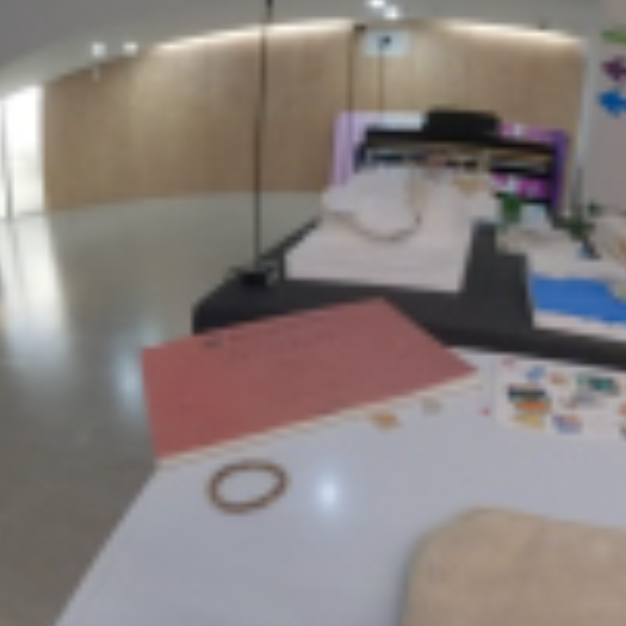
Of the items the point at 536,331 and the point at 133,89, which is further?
the point at 133,89

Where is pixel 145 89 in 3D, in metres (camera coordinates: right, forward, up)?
(-2.079, 5.778, 2.735)

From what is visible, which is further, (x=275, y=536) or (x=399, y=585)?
(x=275, y=536)

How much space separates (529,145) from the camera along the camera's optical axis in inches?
138.05

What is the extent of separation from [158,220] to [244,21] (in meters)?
2.261

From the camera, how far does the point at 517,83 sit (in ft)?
16.084

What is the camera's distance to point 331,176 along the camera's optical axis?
575.5 centimetres

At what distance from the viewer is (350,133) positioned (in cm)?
508.4

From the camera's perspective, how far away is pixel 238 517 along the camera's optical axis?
1.425 feet

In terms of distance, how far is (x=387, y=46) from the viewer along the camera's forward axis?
5124 mm

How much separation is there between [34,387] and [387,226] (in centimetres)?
211.2

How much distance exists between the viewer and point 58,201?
6589mm

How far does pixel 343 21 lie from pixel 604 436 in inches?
222.44

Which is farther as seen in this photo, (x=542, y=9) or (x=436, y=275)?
(x=542, y=9)

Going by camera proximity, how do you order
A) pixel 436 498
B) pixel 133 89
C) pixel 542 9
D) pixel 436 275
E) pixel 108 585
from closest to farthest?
1. pixel 108 585
2. pixel 436 498
3. pixel 436 275
4. pixel 542 9
5. pixel 133 89

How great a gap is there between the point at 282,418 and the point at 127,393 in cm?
192.0

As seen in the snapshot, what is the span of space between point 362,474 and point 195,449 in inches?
6.59

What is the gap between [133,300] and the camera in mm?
3324

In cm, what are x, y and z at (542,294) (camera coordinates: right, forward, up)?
(39.0, 88.7, 4.5)

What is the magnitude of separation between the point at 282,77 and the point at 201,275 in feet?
9.847

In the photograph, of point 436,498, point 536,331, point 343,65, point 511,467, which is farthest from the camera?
point 343,65

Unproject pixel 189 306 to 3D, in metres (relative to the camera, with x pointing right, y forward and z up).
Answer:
(-0.725, 3.132, 0.065)

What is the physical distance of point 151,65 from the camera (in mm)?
5647
